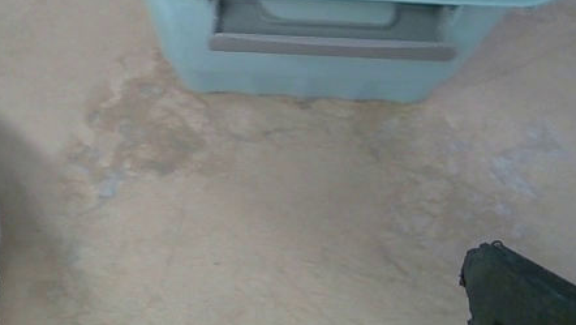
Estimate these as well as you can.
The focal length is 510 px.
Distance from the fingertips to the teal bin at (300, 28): 15.3 centimetres.
